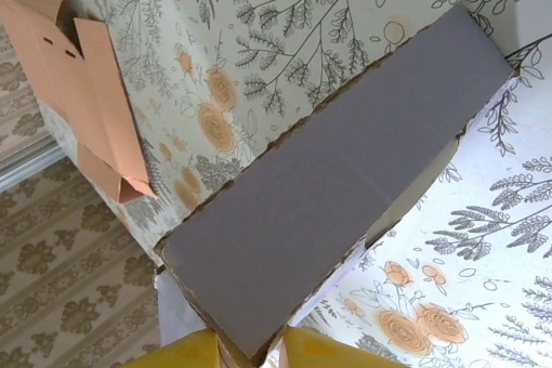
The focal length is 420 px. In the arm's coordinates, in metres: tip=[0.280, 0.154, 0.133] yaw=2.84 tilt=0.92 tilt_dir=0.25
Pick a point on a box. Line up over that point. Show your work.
Box: pixel (331, 200)
Going straight down, the gripper lands at: (514, 105)
Offset right in the image ≈ -0.008 m
Offset up in the image ≈ 0.019 m, after correcting for the viewing angle (in raw pixels, the point is below the landing spot)
Image right, in the arm's axes = (cos(yaw), sin(yaw)) = (cos(2.84), sin(2.84)) = (-0.955, 0.297)
Image up, in the arm's axes = (-sin(yaw), cos(yaw)) = (-0.297, -0.955)
Move = offset right * image right + offset up * image up = -0.008 * (-0.955, 0.297) + 0.019 * (-0.297, -0.955) = (0.002, -0.021) m
Goal = tip + move = (0.280, 0.154) + (0.002, -0.021) = (0.282, 0.133) m
Length of the move = sqrt(0.002^2 + (-0.021)^2) = 0.021 m
Already lined up (within 0.02 m)? 0.021 >= 0.02, so no
